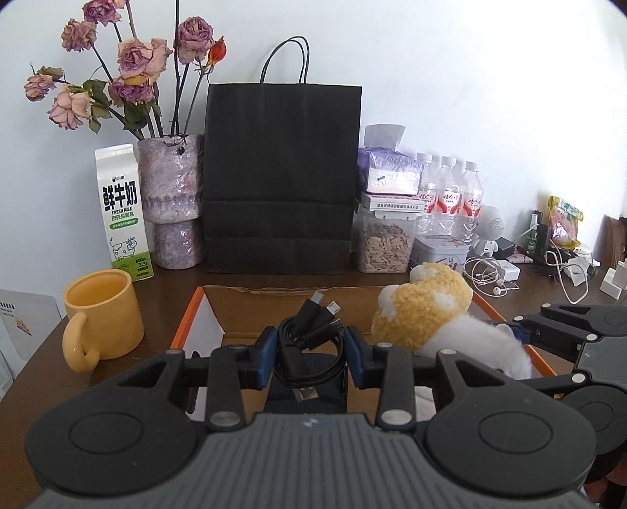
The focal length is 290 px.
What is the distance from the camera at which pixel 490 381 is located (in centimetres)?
7.2

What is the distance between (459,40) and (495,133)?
23.8cm

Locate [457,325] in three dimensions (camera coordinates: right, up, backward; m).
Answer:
(0.087, -0.039, -0.158)

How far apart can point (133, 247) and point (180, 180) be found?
0.444 ft

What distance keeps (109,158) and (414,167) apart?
0.492 metres

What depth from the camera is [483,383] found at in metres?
0.074

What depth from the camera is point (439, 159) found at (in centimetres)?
54.3

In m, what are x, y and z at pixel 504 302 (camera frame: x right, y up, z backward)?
(0.346, -0.073, -0.439)

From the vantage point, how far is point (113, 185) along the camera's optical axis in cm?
36.7

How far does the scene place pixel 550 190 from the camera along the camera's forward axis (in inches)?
24.14

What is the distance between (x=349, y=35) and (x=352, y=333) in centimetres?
57.5

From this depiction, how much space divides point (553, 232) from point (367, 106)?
627mm

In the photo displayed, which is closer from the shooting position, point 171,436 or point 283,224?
point 171,436

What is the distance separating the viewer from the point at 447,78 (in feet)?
1.609

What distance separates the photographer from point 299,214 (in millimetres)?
475

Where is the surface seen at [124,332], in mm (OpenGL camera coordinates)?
(-212, -81, -276)

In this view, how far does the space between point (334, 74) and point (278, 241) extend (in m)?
0.342

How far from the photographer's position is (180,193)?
436mm

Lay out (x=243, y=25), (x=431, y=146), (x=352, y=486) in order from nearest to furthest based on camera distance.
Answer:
(x=352, y=486)
(x=243, y=25)
(x=431, y=146)

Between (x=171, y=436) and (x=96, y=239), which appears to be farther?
(x=96, y=239)

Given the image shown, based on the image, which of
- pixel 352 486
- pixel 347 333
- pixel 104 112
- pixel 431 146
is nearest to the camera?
pixel 352 486

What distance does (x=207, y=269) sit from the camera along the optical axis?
1.635 ft

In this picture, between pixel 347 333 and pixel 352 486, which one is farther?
pixel 347 333
